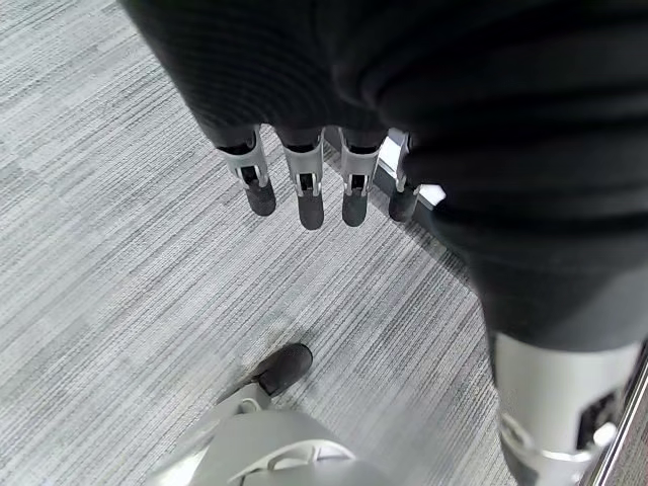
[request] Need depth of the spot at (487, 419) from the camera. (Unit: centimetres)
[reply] 56.8 centimetres
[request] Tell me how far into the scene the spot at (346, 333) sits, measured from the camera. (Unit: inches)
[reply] 22.3 inches
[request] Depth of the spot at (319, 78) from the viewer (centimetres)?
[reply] 7.1 centimetres
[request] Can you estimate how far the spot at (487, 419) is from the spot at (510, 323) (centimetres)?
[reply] 60.7 centimetres
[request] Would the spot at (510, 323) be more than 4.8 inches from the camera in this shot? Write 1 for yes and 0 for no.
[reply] 0
